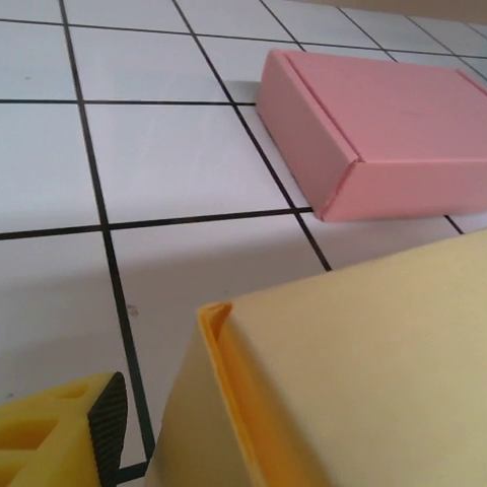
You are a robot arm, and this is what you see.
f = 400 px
how much do i slide the jaws over and up or down so they're lined up on the pink box located at (380, 139)
Move 3.4 inches right and 1.2 inches up to align with the pink box located at (380, 139).
how far ahead of the gripper tips is the pink box located at (380, 139) along its axis
5.2 inches forward.
